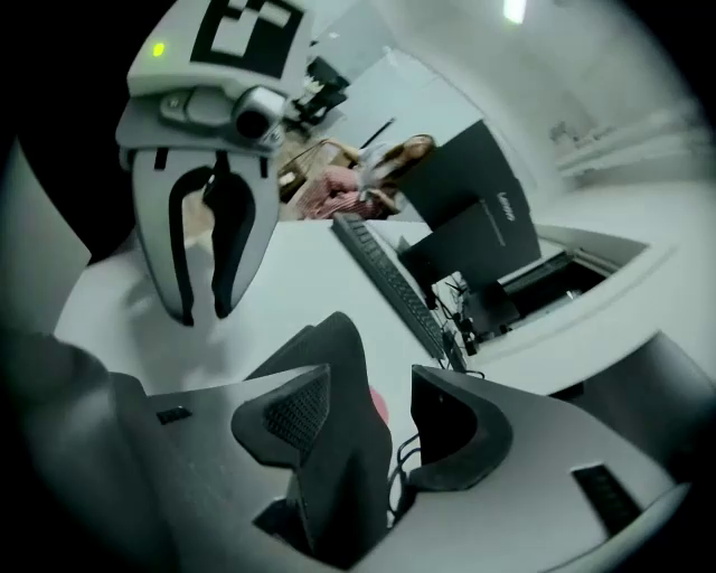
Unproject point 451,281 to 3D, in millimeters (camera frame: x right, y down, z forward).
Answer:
(522, -21, 974)

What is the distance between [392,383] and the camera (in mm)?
257

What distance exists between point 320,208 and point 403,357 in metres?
1.046

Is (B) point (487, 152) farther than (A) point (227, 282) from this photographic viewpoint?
Yes

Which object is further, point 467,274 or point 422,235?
point 422,235

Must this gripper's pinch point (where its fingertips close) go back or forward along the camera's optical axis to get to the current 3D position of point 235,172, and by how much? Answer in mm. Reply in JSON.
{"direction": "back", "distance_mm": 27}

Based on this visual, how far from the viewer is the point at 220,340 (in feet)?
0.412

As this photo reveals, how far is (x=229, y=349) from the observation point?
12.8 centimetres

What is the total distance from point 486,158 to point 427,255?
1.145 feet

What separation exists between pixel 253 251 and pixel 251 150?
0.069 metres

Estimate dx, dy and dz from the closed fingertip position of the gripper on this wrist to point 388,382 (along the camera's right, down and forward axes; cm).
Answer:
(4.4, 10.6, 14.7)

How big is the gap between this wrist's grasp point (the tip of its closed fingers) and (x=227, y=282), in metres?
0.101

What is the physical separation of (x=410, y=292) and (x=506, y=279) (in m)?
1.397

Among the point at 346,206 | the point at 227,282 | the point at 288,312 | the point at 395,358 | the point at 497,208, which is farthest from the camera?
the point at 346,206

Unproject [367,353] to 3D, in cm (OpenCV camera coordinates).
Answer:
(0.2, 10.7, 25.5)

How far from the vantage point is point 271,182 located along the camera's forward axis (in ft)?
0.342

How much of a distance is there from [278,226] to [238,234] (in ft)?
0.529

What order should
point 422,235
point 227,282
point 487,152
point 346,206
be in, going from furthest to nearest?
point 346,206 > point 422,235 > point 487,152 > point 227,282

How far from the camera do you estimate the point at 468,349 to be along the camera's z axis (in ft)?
1.662

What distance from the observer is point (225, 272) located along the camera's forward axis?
0.303ft

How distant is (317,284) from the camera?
247mm

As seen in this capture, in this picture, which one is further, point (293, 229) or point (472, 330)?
point (472, 330)

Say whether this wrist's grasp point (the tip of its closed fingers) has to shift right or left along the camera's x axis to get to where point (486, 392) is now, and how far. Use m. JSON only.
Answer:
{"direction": "right", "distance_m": 0.052}

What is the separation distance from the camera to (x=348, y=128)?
2.260m

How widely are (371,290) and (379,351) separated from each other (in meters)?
0.123

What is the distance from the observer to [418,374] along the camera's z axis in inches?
3.38

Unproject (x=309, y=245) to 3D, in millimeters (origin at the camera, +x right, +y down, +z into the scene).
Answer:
(-95, -65, 270)
